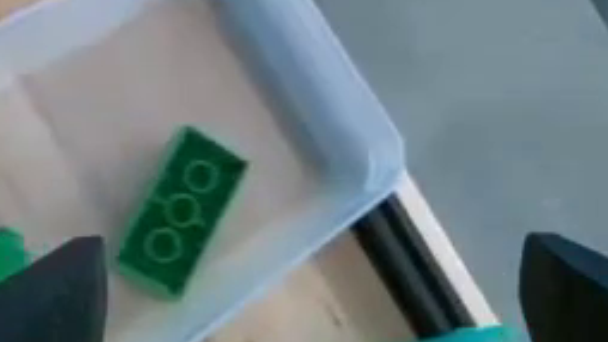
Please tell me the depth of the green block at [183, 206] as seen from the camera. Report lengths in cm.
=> 31.4 cm.
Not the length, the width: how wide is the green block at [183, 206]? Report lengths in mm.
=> 31 mm.
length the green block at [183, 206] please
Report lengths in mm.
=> 66 mm.
